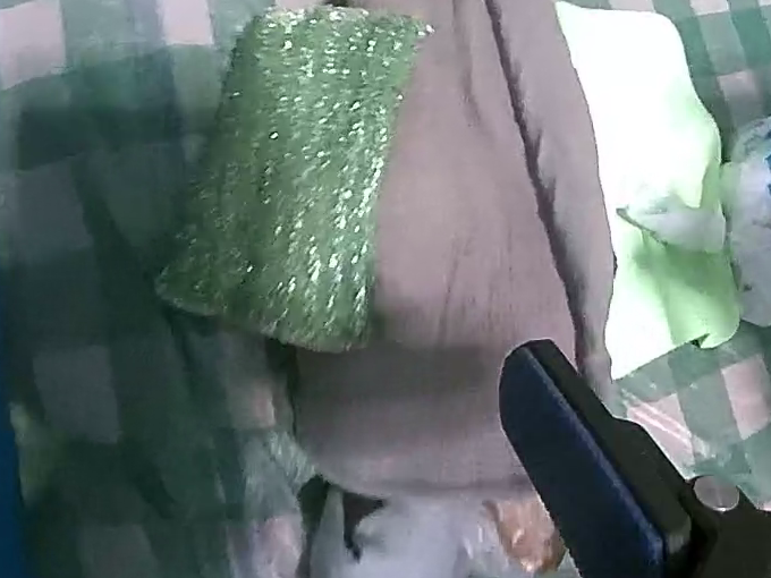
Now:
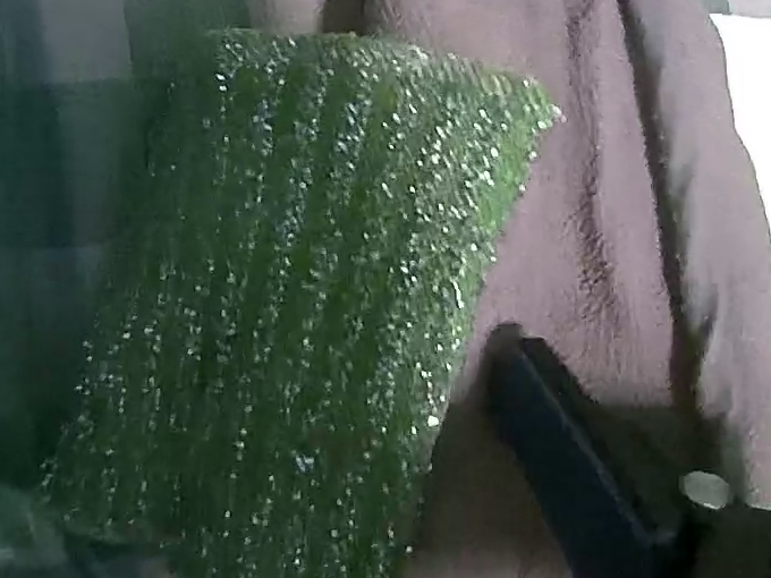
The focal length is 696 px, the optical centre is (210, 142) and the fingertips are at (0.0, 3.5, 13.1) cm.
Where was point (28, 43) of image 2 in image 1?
[152, 29]
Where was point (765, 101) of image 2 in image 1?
[641, 67]
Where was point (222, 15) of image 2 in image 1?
[263, 8]
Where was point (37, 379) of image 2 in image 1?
[157, 216]
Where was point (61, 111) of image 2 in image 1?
[173, 65]
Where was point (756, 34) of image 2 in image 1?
[633, 23]
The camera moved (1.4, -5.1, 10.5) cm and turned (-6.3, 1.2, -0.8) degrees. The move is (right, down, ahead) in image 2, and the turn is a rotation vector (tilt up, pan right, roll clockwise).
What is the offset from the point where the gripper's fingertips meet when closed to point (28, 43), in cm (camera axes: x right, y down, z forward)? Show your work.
In image 1: (152, 29)
Lens distortion: small
Corrected for the turn = (152, 29) rotated by (6.3, -1.2, 0.8) degrees = (138, -53)
Parallax in x = 138 - 28 = 110 px
Pixels from centre = 138 - 210 = -72 px
Depth = (focal length * move right - pixels from centre * move ahead) / parallax = (696 * 1.4 - (-72) * 10.5) / 110 = (974.4 - (-756)) / 110 = 1730.4 / 110 = 15.7 cm
Right of the camera = (x - centre x) * depth / focal length = (28 - 210) * 15.7 / 696 = -4.1 cm
Down from the camera = (y - centre y) * depth / focal length = (43 - 142) * 15.7 / 696 = -2.2 cm
Offset = (right, down, depth) - fingertips = (-4.1, -2.2, 15.7) - (0.0, 3.5, 13.1) = (-4.1, -5.7, 2.6) cm
Between the fingers? no
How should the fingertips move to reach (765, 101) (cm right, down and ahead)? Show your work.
In image 1: (641, 67)
Lens distortion: too large to triangulate
Depth ~ 18.2 cm
Right of the camera ~ 19.0 cm
Down from the camera ~ -1.4 cm
Offset = (right, down, depth) - fingertips = (19.0, -1.4, 18.2) - (0.0, 3.5, 13.1) = (19.0, -4.9, 5.1) cm
Between the fingers? no
